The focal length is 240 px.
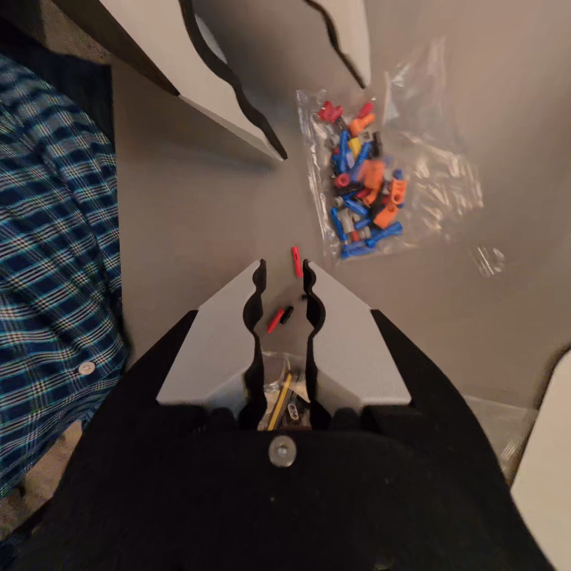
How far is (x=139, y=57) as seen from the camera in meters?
0.10

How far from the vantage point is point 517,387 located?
0.16m

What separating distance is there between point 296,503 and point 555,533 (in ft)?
0.89

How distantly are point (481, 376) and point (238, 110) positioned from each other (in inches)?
8.94

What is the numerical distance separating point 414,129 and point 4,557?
45.9 cm

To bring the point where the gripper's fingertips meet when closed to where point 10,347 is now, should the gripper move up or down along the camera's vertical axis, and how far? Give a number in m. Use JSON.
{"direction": "down", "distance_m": 0.056}

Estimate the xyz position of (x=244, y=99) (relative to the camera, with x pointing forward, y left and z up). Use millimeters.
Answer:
(125, 21, 97)

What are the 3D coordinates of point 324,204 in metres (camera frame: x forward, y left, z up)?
(0.172, -0.028, 0.058)

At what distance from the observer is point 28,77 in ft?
0.70

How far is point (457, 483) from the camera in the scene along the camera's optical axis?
4.8cm

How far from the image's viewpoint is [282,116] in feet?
0.55

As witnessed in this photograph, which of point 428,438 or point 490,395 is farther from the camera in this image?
point 490,395

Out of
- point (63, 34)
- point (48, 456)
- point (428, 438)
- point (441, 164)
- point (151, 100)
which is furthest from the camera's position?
point (48, 456)

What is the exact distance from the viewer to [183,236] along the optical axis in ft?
0.68

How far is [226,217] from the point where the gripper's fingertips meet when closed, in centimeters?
7.5

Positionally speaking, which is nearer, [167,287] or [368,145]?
[368,145]

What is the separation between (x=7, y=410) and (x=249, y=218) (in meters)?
0.21

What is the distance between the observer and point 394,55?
145 millimetres

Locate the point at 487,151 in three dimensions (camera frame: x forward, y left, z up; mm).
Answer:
(144, -121, 80)

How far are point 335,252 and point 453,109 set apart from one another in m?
0.11

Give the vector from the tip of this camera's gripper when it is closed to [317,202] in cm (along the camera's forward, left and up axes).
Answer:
(2.1, -2.3, 4.5)

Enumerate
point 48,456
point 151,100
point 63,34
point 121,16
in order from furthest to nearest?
point 48,456 → point 63,34 → point 151,100 → point 121,16

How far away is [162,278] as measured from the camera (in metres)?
0.22

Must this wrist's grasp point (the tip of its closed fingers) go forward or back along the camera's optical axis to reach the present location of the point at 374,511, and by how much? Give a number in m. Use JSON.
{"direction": "back", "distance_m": 0.111}

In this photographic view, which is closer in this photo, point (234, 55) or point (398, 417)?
point (398, 417)

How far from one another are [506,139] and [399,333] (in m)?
0.15

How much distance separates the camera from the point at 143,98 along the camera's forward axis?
190mm
